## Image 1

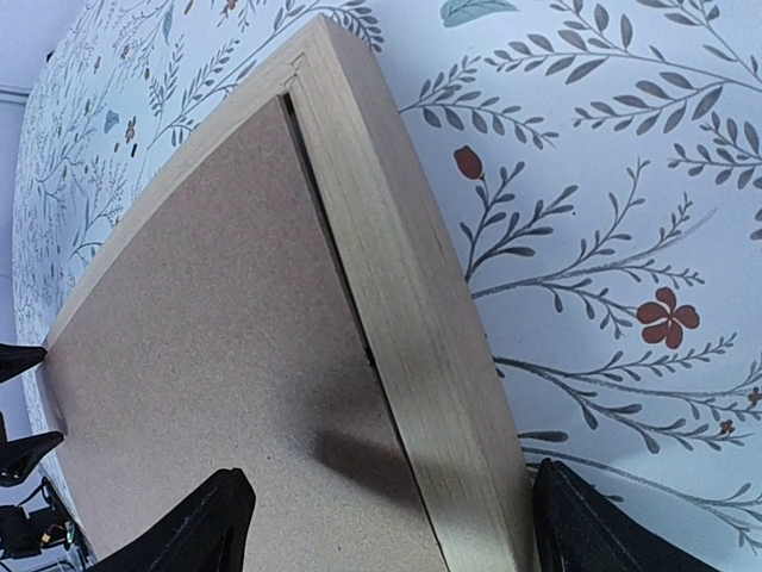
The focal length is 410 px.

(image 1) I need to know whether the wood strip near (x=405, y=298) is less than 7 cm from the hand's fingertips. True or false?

True.

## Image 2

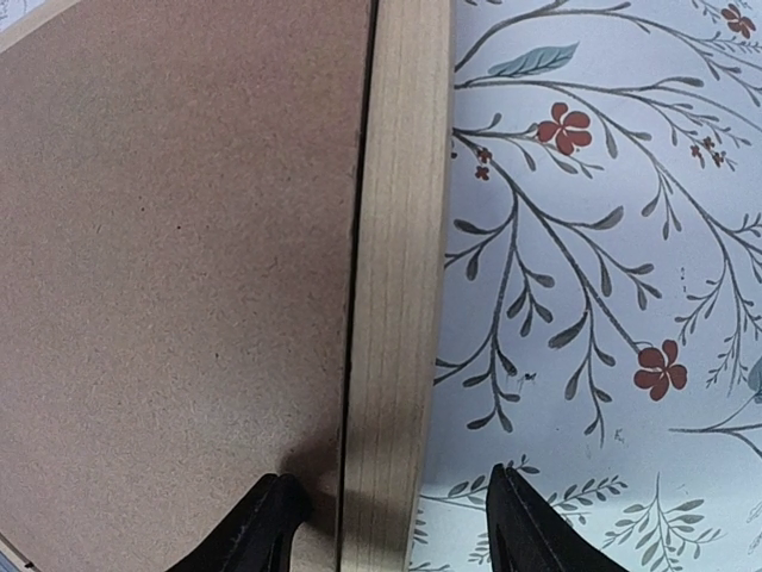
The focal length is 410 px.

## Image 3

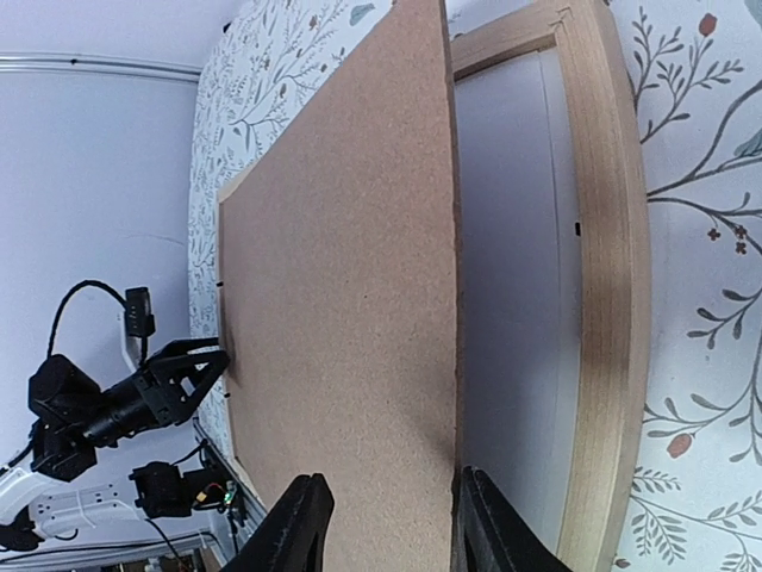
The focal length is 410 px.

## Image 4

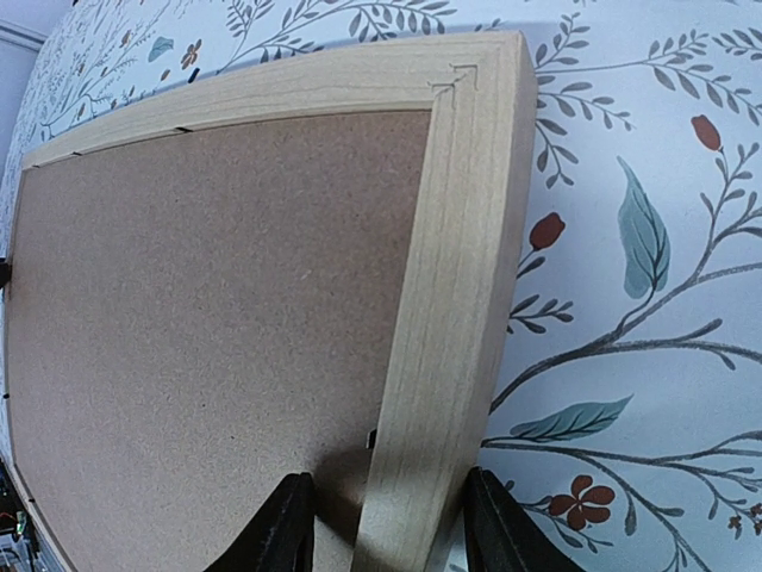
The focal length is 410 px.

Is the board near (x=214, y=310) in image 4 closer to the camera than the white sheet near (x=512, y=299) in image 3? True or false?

True.

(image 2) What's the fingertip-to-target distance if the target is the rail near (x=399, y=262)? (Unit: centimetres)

6 cm.

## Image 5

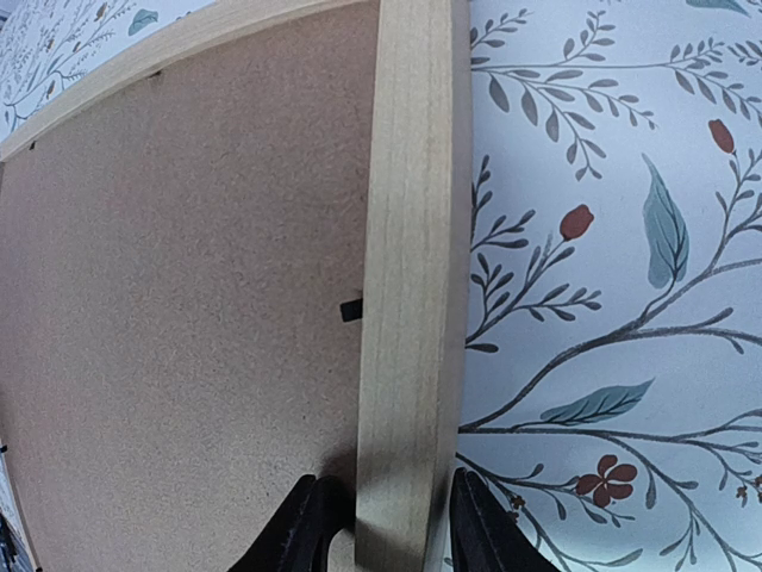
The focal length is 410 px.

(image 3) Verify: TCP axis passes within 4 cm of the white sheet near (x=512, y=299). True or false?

False.

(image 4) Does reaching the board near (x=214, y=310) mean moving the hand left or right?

Left.

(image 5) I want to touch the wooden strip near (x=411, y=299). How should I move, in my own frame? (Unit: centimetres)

0 cm right, 5 cm up and 1 cm forward.

